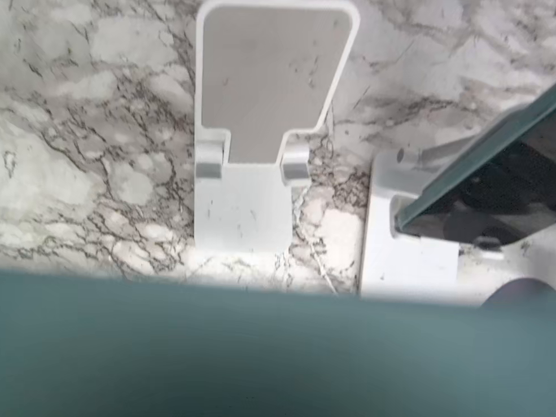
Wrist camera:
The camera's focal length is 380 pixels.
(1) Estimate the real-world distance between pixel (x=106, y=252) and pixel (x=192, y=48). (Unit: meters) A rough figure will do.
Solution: ~0.14 m.
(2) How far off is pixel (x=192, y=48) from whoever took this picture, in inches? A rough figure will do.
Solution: ~10 in.
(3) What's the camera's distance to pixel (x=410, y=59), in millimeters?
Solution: ~292 mm.
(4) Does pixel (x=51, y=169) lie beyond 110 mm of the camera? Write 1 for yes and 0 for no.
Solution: 1
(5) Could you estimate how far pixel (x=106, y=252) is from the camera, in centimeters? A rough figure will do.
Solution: ~23 cm.
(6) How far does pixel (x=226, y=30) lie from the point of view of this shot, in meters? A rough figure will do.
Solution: ~0.14 m.
